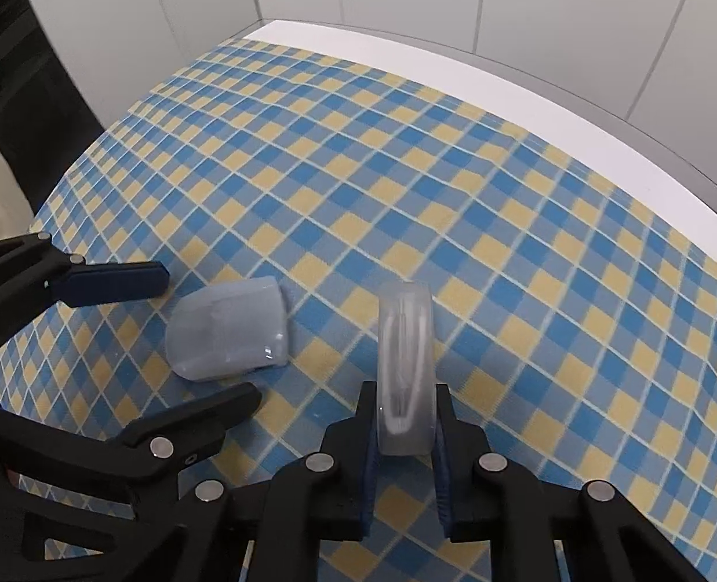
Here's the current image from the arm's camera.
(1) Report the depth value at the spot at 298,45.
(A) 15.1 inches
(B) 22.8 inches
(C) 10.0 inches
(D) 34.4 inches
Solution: C
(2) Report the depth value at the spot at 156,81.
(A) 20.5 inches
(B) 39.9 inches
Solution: B
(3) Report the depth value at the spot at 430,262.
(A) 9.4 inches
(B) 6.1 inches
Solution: B
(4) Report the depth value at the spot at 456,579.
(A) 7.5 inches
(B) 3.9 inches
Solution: B
